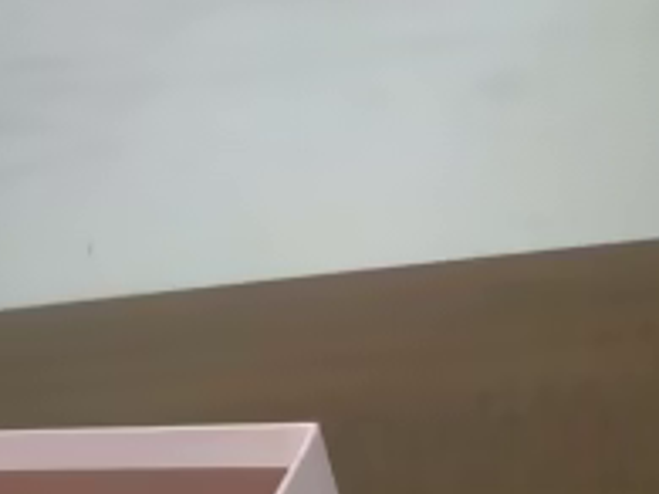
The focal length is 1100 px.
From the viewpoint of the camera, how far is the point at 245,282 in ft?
2.262

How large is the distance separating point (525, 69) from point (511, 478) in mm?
263

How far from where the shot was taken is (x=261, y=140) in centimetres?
65.3

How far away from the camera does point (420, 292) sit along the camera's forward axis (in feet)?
1.983

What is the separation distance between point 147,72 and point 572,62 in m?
0.239

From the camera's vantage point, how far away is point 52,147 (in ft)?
2.243

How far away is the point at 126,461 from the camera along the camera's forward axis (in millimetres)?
331

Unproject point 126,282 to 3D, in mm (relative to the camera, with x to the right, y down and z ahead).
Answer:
(-124, 24, 711)

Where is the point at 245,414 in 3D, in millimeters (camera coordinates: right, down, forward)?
(-38, 79, 518)

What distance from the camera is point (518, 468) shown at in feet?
1.397

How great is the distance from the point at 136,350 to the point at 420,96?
210mm

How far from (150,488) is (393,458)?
0.478 feet

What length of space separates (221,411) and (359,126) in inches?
7.63

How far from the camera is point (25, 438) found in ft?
1.151

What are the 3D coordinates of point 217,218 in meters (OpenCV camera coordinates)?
(-0.064, -0.016, 0.679)

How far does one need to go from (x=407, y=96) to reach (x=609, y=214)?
133 millimetres

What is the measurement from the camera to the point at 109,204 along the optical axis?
691 mm

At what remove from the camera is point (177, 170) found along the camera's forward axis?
2.206 feet
